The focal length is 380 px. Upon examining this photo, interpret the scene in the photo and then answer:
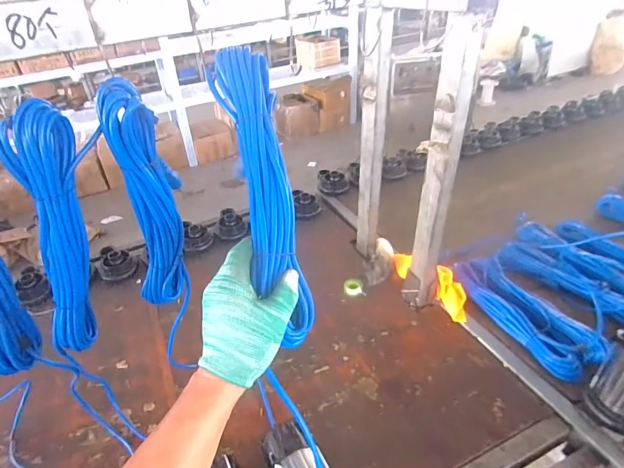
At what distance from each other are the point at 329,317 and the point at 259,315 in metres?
0.667

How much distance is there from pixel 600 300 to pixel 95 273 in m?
1.385

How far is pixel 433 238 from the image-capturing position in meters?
0.922

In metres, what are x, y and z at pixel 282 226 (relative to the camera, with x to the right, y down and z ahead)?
(-0.034, -0.008, 0.430)

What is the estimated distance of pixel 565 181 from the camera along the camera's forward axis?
153.8cm

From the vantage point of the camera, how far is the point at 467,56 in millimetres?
690

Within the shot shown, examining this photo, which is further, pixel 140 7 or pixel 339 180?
pixel 339 180

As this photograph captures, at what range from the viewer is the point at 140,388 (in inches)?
34.26

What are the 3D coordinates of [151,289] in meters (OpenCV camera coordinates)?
(-0.252, 0.086, 0.582)

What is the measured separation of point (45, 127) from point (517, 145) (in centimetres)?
192.4

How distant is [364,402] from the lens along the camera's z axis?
2.711ft

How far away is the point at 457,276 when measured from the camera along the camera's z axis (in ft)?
3.455

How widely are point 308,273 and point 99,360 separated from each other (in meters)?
0.602

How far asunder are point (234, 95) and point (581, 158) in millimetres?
1680

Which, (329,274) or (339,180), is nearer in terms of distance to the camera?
(329,274)

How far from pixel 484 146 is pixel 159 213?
1594mm

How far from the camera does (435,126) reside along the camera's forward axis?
79.7 centimetres

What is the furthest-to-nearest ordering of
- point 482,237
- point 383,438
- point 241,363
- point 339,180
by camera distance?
point 339,180
point 482,237
point 383,438
point 241,363

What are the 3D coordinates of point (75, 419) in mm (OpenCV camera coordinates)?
(-525, 413, 811)

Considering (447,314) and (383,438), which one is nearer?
(383,438)

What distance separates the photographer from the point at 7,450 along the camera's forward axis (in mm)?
753

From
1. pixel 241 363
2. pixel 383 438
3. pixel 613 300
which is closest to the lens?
pixel 241 363

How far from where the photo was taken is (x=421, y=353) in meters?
0.917
